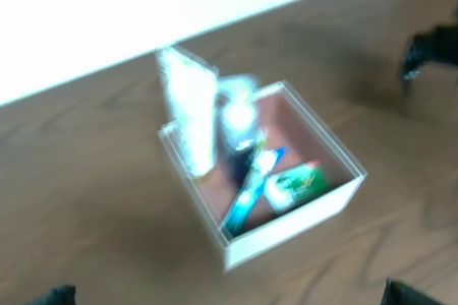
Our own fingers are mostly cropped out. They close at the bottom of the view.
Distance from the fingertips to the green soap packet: 39.0 centimeters.
